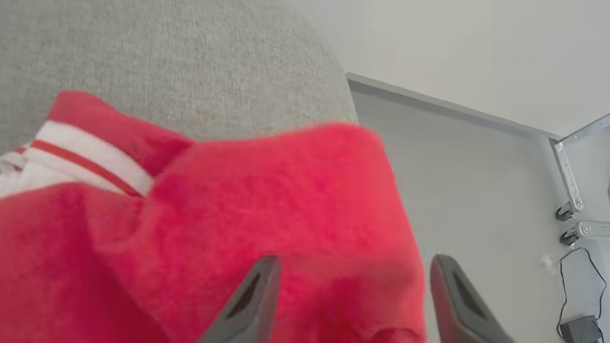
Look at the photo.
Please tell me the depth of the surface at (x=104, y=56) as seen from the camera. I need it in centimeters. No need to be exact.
24
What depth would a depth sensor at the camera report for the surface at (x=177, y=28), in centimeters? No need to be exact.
26
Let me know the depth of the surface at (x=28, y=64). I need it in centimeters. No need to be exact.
22
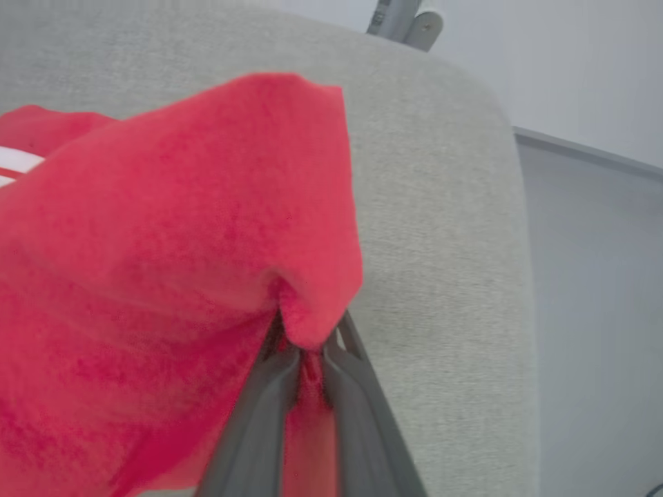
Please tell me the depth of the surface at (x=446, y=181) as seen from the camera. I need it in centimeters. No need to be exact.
28
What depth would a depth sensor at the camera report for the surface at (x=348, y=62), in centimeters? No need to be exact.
29
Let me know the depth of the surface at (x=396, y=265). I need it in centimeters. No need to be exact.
24
